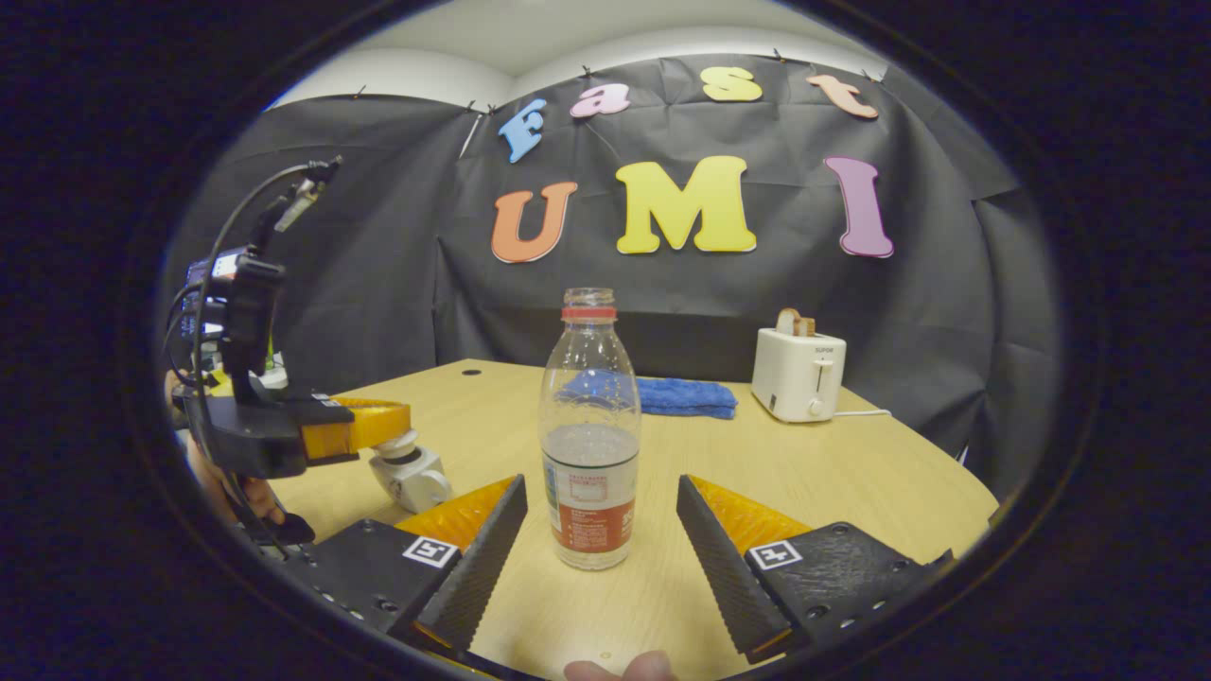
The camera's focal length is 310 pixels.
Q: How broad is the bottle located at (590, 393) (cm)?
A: ~5.5 centimeters.
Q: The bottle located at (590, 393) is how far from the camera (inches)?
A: ~6.3 inches.
